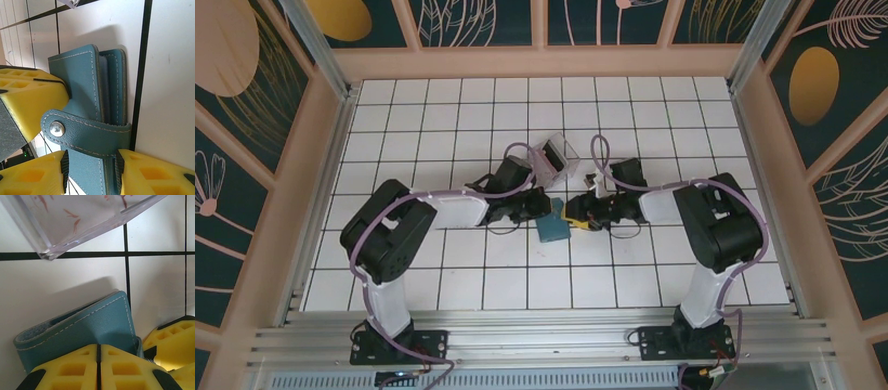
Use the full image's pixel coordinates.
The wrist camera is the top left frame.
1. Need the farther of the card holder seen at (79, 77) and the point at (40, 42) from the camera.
The point at (40, 42), it's more distant.
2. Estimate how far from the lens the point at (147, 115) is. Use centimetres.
8.0 cm or so.
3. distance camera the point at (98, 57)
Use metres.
0.084 m, roughly.
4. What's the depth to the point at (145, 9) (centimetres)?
The depth is 6.9 cm.
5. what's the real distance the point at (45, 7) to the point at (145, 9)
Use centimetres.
Around 12.8 cm, point to point.
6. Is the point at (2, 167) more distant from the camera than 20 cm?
yes
